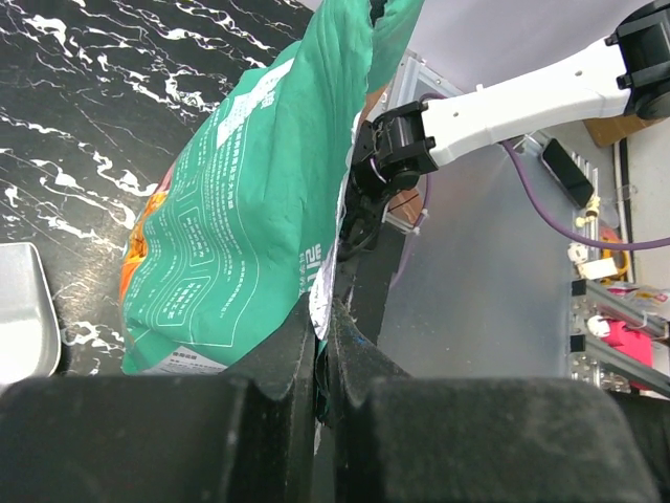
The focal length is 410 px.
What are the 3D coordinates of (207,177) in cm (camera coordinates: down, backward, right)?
(-3.8, -20.0, -5.8)

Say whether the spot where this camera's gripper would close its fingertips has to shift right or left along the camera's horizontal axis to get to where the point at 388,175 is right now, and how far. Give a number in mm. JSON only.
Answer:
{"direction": "right", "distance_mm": 78}

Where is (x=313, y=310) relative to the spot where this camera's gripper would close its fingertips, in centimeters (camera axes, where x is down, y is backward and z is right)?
(-0.3, 3.5, -0.2)

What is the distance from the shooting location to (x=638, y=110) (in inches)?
15.10

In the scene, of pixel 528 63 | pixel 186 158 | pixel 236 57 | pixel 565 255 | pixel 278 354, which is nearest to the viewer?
pixel 278 354

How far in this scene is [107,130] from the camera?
1.507 feet

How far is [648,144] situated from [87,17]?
114.06 inches

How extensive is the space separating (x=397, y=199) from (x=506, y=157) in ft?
0.988

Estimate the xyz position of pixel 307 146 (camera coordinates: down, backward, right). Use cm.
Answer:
(-4.1, -15.4, -0.8)

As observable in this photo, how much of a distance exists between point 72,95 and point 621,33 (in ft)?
1.847

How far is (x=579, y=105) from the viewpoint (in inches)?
15.50

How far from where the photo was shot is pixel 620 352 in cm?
74.4

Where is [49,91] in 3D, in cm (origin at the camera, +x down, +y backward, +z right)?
(-17.8, -44.2, -30.3)

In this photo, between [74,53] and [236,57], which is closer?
[74,53]

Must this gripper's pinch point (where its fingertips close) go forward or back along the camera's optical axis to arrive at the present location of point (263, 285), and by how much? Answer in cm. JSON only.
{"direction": "forward", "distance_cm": 2.0}

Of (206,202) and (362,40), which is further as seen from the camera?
(206,202)

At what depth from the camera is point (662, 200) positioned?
2.214 metres

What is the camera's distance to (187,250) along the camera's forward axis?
22.0 cm

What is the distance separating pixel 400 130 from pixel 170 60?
1.000ft

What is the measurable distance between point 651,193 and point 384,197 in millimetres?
2444

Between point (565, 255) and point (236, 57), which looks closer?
point (236, 57)

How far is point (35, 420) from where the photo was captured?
31mm

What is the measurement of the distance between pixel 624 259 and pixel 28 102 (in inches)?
101.90

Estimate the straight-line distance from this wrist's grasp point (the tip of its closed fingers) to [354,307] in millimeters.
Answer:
397

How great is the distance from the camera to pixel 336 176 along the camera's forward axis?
0.447 ft

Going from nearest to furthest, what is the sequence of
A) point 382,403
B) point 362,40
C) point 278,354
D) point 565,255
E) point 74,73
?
point 382,403 < point 278,354 < point 362,40 < point 74,73 < point 565,255

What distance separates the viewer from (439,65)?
73.6 cm
